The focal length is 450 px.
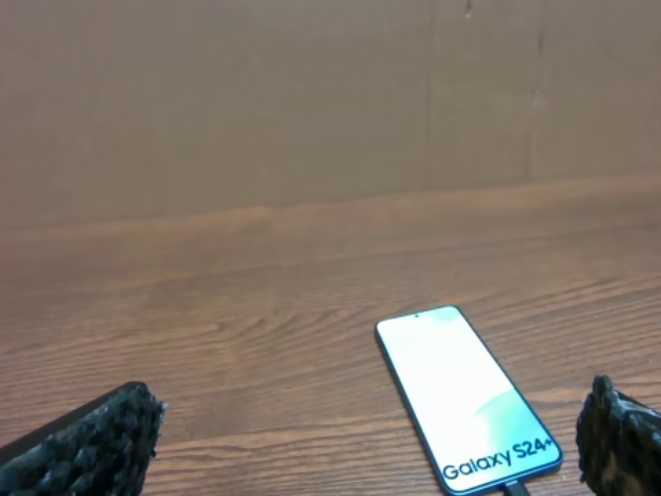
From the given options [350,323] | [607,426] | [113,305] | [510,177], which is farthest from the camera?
[510,177]

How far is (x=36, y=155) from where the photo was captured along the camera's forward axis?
0.596 meters

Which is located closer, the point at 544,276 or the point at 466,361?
the point at 466,361

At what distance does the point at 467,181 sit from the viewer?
62.8 cm

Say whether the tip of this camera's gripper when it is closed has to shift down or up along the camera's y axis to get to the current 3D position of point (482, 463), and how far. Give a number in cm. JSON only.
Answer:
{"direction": "down", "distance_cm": 9.2}

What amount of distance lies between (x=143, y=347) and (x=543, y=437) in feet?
1.036

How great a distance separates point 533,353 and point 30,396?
15.10 inches

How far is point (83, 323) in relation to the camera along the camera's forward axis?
433mm

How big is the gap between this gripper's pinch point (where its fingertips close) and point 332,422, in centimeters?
22.3

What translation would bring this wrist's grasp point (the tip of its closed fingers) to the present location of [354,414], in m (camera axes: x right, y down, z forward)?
(0.008, 0.079, 0.210)

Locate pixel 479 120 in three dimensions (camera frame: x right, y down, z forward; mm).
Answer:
(203, -173, 589)

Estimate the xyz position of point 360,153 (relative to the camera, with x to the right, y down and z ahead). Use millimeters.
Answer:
(41, -128, 606)

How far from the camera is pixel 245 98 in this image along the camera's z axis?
0.570 metres

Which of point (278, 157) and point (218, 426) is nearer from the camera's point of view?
point (218, 426)

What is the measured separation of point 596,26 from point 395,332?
48.8cm

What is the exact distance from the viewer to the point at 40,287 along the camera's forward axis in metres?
0.496

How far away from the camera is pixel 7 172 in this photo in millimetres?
605

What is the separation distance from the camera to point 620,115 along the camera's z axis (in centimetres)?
59.0

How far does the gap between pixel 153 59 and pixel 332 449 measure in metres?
0.485

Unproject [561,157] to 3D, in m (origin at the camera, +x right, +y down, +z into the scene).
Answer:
(0.333, -0.131, 0.616)

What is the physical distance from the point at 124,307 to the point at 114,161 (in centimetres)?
24.2

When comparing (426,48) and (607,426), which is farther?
(426,48)

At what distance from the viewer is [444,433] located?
0.274 m

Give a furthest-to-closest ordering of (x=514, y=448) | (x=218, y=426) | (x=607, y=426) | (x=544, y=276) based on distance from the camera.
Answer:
(x=544, y=276) > (x=218, y=426) > (x=514, y=448) > (x=607, y=426)

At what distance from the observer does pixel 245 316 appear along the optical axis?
416 millimetres

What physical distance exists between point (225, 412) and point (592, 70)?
0.601m

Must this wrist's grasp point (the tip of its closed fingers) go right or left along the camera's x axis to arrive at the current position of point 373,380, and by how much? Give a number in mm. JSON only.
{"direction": "right", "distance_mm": 24}
